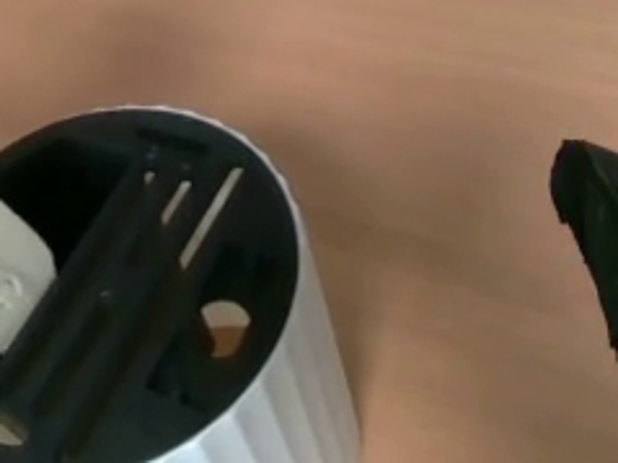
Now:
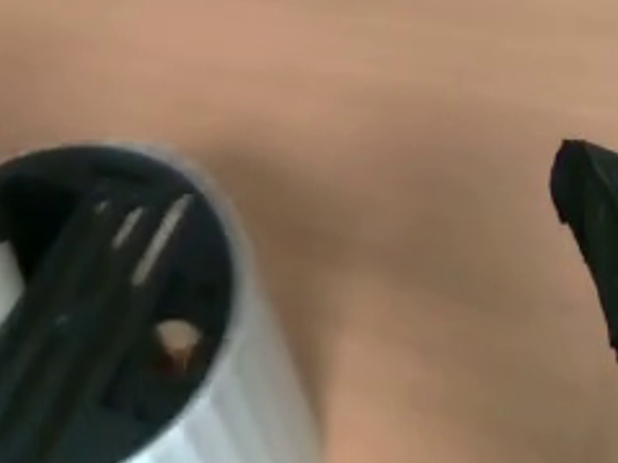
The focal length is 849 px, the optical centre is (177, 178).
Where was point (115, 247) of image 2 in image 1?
[163, 221]
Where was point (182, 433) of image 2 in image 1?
[231, 419]
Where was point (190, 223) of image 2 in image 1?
[243, 199]
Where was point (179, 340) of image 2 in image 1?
[227, 322]
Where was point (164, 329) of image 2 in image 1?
[209, 312]
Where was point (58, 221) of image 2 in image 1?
[102, 191]
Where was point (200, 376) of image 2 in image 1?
[259, 359]
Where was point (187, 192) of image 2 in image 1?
[239, 164]
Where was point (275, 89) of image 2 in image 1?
[305, 68]
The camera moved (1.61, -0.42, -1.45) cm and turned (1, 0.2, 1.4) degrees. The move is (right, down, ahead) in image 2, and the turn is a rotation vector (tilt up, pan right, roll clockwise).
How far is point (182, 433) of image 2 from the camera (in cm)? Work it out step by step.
Match in image 1: (231, 419)
Lens distortion: small
Corrected for the turn = (231, 419) rotated by (-1, -0.2, -1.4) degrees = (234, 434)
Disparity in x = 234 − 182 = 52 px
Pixels from centre = 234 − 177 = 57 px
Depth = (focal length × move right − pixels from centre × move ahead) / disparity = (849 × 1.61 − 57 × (-1.45)) / 52 = (1366.89 − (-82.65)) / 52 = 1449.54 / 52 = 27.9 cm
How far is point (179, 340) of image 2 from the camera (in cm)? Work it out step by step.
Match in image 1: (227, 322)
Lens distortion: small
Corrected for the turn = (227, 322) rotated by (-1, -0.2, -1.4) degrees = (228, 336)
Disparity in x = 228 − 179 = 49 px
Pixels from centre = 228 − 177 = 51 px
Depth = (focal length × move right − pixels from centre × move ahead) / disparity = (849 × 1.61 − 51 × (-1.45)) / 49 = (1366.89 − (-73.95)) / 49 = 1440.84 / 49 = 29.4 cm
